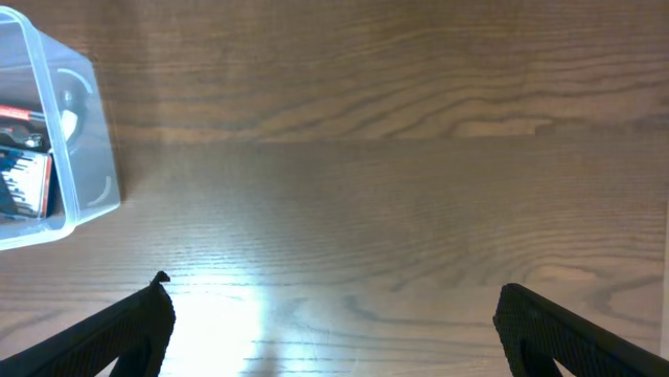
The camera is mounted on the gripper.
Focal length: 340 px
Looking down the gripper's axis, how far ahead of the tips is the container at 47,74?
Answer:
8.1 inches
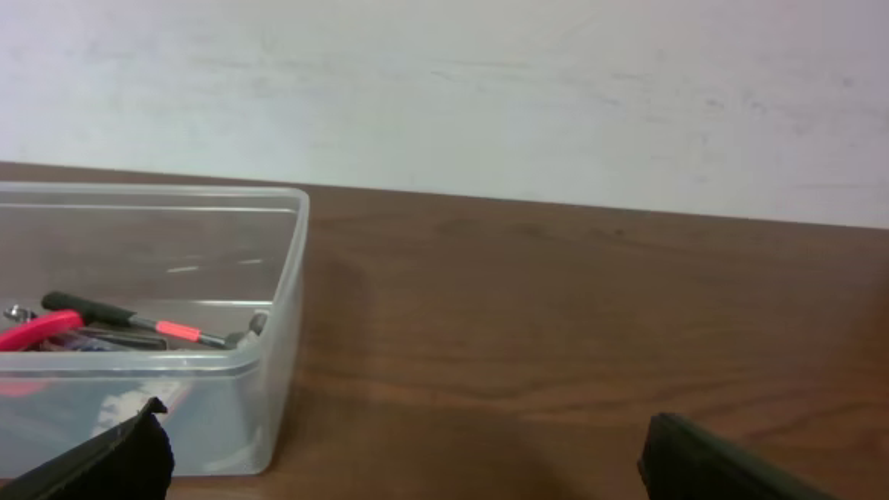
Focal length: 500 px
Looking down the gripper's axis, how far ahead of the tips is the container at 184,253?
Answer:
10.7 inches
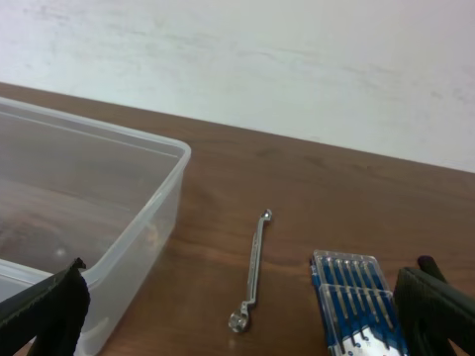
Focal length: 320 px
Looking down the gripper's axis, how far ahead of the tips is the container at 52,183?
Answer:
10.6 inches
